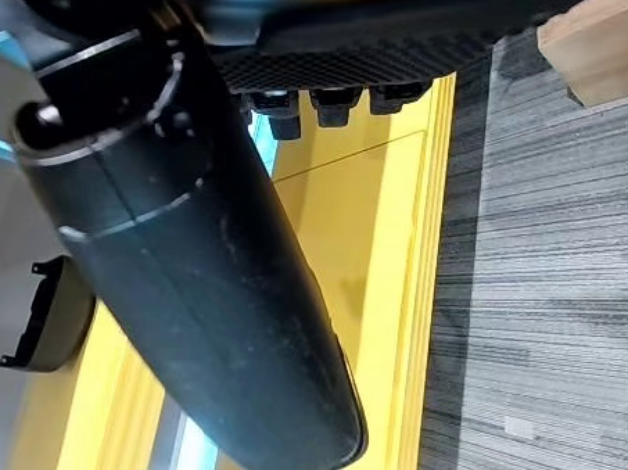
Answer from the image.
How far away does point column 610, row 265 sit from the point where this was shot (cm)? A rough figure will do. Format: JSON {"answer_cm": 64}
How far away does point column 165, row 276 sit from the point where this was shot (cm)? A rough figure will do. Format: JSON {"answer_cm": 6}
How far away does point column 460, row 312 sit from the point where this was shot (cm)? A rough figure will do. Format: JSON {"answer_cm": 80}
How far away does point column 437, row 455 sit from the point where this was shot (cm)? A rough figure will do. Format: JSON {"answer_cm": 76}
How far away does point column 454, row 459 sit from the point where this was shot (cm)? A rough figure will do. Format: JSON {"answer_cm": 73}
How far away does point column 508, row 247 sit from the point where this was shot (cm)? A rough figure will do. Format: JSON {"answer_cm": 77}
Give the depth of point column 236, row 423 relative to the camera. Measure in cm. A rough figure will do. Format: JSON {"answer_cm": 7}
